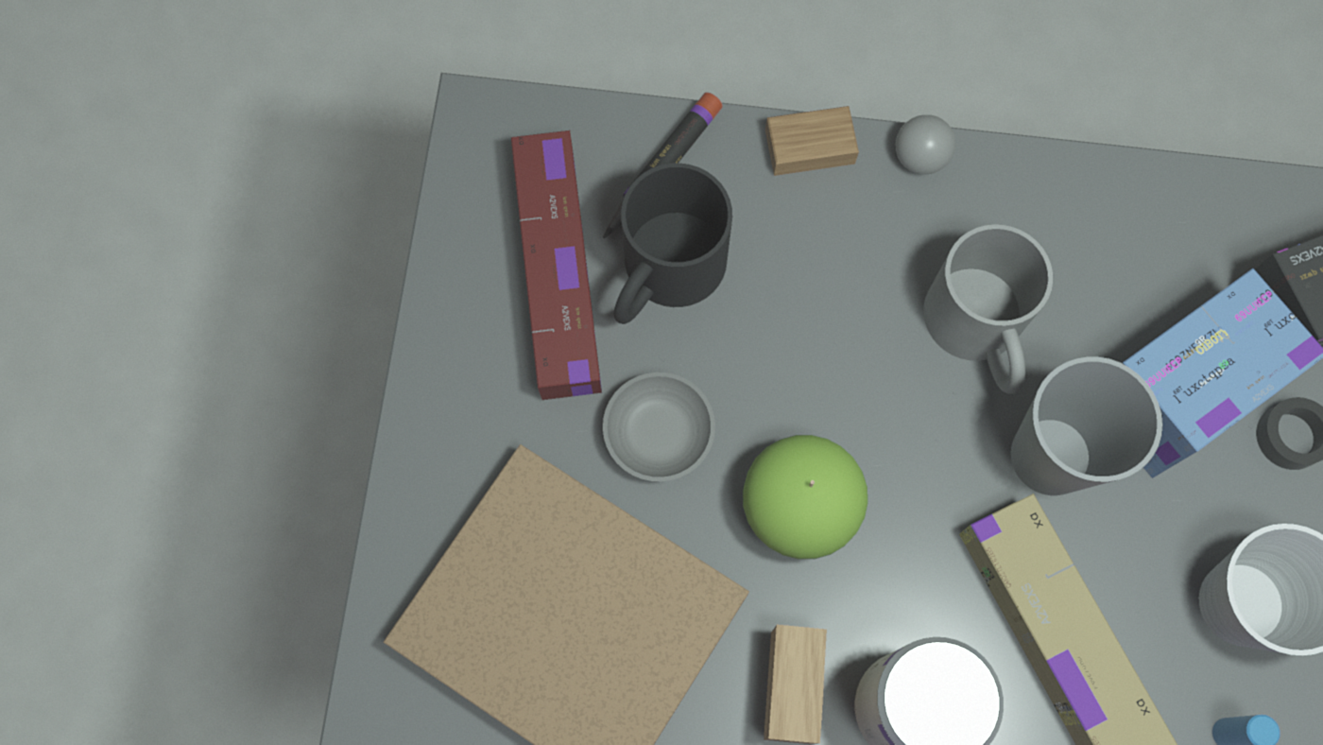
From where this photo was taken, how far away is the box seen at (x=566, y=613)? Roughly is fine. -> 910 millimeters
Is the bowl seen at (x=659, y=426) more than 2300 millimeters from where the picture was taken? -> No
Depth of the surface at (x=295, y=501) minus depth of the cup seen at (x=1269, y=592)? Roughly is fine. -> 709 millimeters
